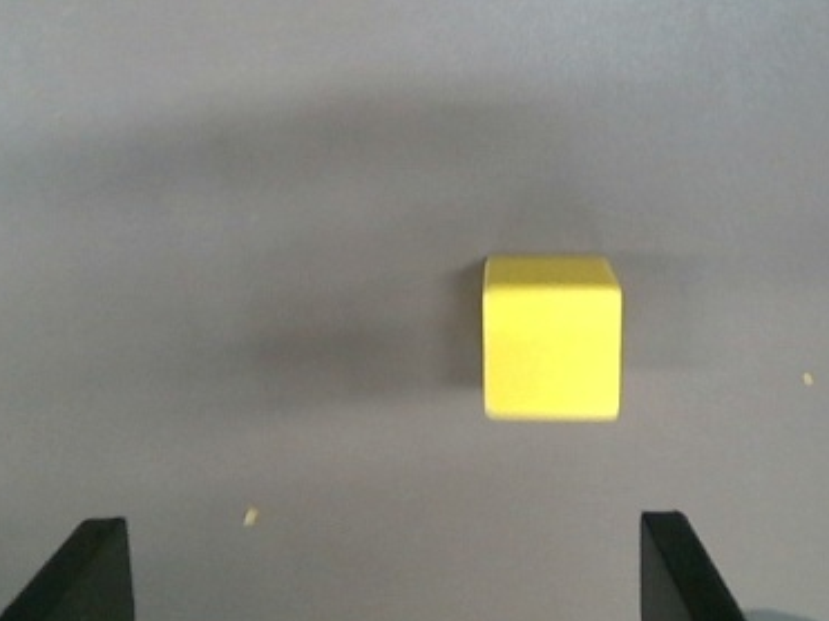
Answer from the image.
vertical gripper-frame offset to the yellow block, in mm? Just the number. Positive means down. -10
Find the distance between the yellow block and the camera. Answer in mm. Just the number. 308
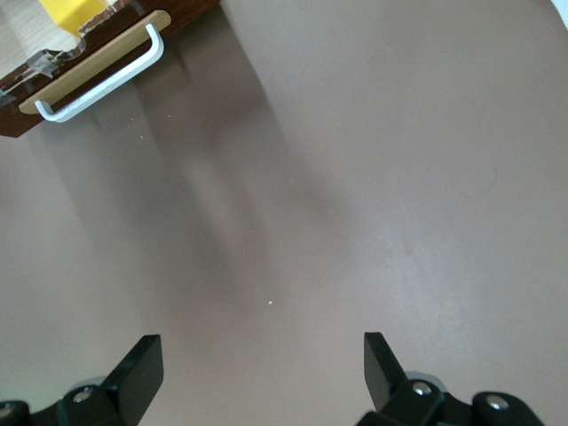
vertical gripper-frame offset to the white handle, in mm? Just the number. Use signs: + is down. -208
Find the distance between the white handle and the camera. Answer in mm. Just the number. 364
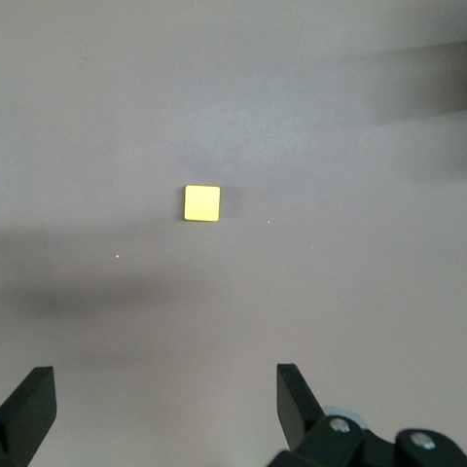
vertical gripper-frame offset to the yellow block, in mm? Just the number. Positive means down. -67
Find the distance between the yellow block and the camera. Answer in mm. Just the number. 547
